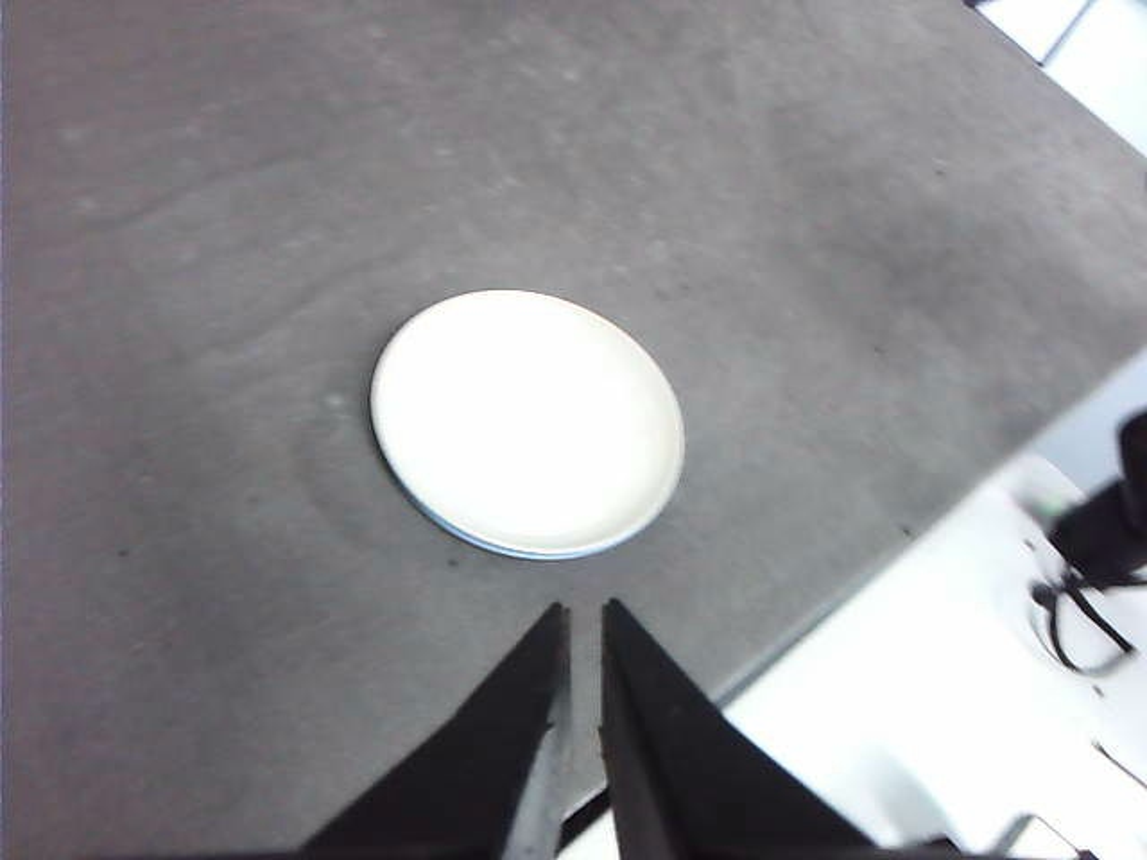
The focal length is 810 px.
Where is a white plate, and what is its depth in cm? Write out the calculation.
Position in the image: (527, 421)
Opposite edges: (418, 314), (635, 531)
Size in pixels = √((635 − 418)² + (531 − 314)²) = 307 px
True size ≈ 21.0 cm
Depth = focal length × true size / size in pixels = 810 × 21.0 / 307 = 55.4 cm
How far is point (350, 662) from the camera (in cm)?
45.4
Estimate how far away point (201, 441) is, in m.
0.500
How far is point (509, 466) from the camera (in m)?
0.526
